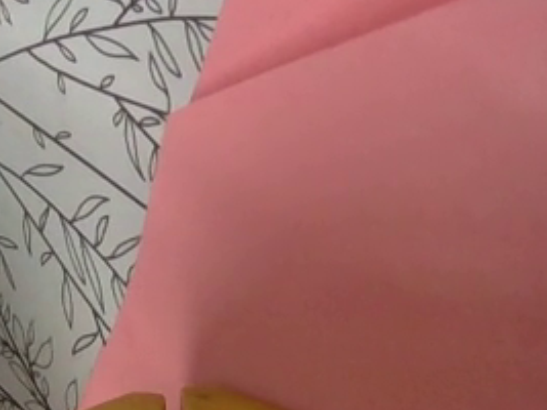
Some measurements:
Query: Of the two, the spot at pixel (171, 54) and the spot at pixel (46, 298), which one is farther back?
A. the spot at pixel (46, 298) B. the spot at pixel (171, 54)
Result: A
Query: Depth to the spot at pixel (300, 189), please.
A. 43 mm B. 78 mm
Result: B
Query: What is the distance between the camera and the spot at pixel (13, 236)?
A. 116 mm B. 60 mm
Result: A
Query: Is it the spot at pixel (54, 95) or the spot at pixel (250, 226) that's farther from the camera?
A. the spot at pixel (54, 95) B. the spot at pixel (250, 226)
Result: A
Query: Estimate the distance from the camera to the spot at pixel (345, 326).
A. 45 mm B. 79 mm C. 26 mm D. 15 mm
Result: B
